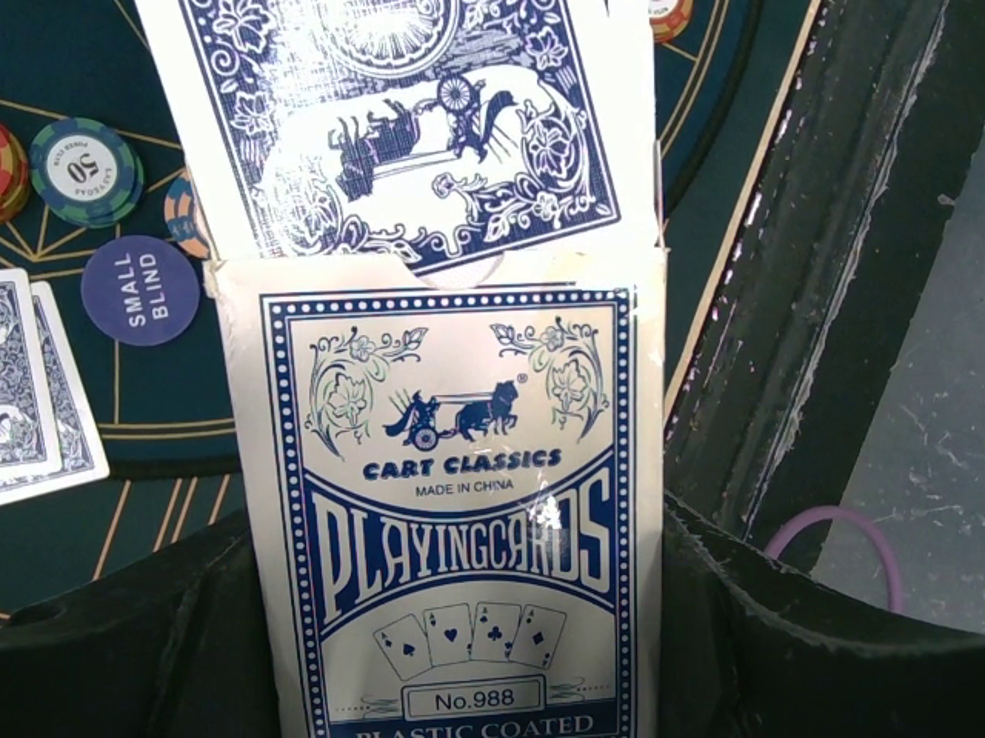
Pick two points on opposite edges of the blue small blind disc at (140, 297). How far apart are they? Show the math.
Actual size ≈ 4.7 cm
Edge pixels: (140, 236), (140, 346)
Size in pixels = 346 - 236 = 110 px
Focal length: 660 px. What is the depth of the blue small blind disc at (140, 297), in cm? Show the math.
Depth = focal length · actual size / size in pixels = 660 · 4.7 / 110 = 28.2 cm
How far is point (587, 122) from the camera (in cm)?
9.5
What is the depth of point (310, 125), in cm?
8.9
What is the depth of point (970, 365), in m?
0.370
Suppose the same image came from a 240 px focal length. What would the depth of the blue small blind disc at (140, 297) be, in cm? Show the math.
Depth = focal length · actual size / size in pixels = 240 · 4.7 / 110 = 10.3 cm
